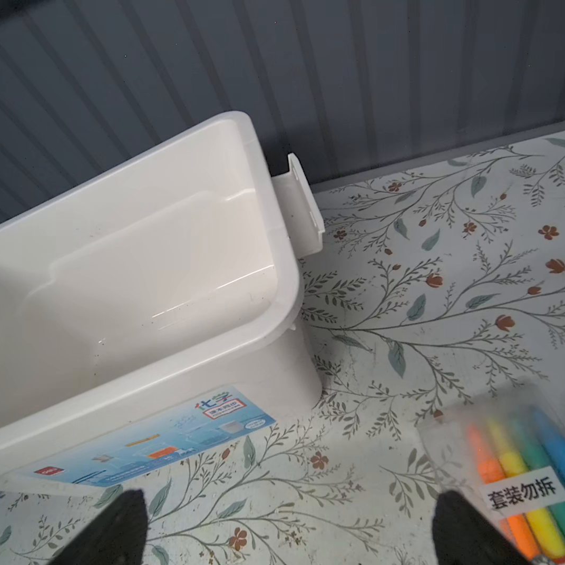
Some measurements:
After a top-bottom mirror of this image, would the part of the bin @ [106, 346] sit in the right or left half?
Left
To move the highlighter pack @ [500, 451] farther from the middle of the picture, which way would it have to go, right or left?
Right
